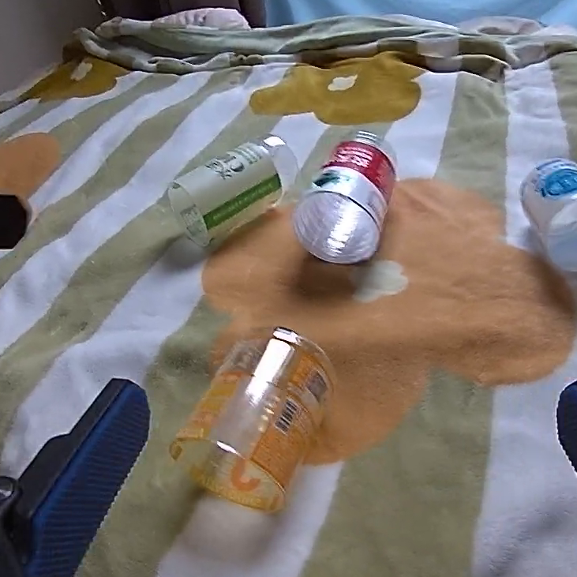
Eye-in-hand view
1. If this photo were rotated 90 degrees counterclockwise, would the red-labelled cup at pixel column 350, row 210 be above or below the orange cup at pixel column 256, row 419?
Above
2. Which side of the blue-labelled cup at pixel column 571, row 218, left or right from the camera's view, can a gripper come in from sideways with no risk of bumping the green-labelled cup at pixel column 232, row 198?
Right
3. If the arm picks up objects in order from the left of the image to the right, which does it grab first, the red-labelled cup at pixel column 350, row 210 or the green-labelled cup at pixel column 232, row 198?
The green-labelled cup
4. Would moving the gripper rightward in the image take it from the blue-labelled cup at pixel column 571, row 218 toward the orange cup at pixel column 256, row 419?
No
